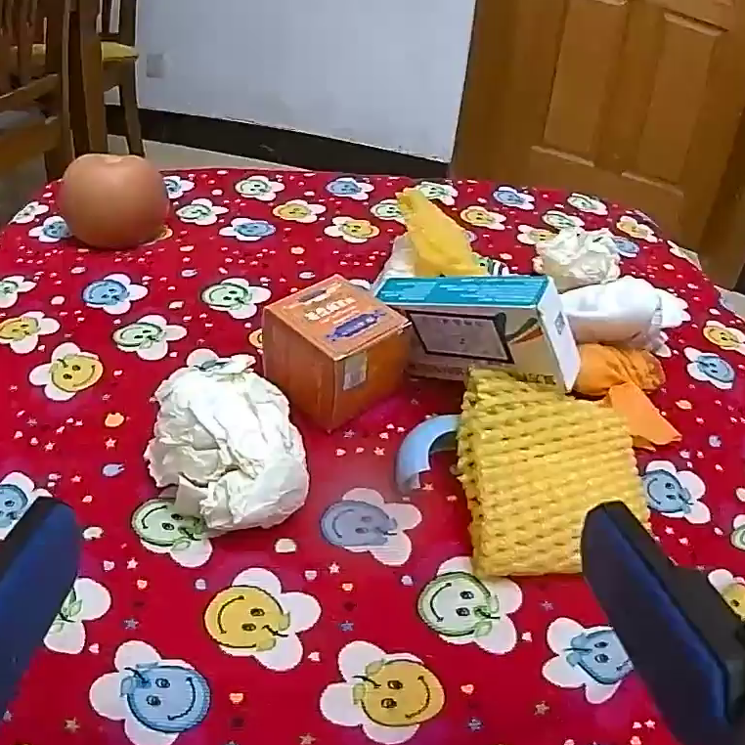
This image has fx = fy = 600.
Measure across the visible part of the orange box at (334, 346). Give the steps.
True span ≈ 6.2 cm
Endpoints: (288, 295), (381, 398)
Span in the image = √((381 − 288)² + (398 − 295)²) = 139 px
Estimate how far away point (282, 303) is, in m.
0.265
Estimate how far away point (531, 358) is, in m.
0.236
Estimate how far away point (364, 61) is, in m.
1.712
